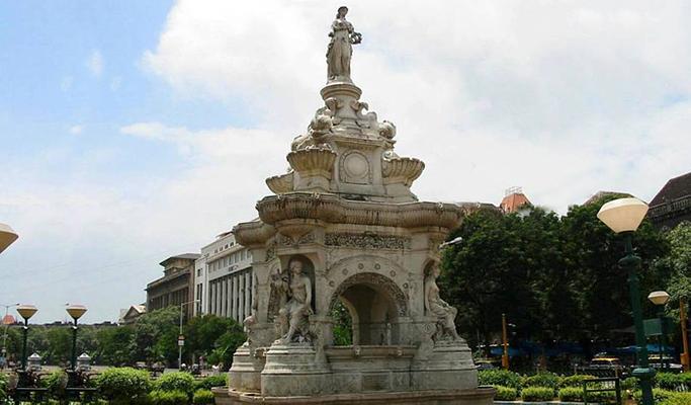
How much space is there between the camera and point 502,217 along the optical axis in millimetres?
46781

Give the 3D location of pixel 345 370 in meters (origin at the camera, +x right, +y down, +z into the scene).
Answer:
(0.00, 3.13, 12.88)

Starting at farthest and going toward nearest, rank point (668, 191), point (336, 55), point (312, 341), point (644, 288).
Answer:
point (668, 191)
point (644, 288)
point (336, 55)
point (312, 341)

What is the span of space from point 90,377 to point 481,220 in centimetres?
2931

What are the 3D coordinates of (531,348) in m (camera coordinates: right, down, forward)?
(12.53, 9.84, 46.31)

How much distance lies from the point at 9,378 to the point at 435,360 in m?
13.7

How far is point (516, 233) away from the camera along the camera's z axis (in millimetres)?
43406

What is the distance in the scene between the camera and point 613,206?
8.78 meters

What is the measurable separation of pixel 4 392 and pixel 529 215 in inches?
1490

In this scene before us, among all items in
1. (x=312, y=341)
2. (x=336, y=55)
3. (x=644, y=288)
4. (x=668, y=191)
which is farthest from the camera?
(x=668, y=191)

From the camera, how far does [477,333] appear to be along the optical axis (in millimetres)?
47281

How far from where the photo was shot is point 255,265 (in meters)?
15.6

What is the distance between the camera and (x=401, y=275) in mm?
13844

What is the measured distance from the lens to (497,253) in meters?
43.0

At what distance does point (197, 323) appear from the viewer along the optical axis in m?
76.6

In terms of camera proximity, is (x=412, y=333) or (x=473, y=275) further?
(x=473, y=275)

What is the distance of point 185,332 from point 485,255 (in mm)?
43860

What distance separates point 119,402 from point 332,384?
9657mm

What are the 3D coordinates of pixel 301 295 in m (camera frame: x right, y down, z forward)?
(-0.82, 1.74, 12.96)

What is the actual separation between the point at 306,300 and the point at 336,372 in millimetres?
1443

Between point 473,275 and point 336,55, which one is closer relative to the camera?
point 336,55

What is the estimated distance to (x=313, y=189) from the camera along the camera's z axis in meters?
13.9

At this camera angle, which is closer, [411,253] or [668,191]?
[411,253]
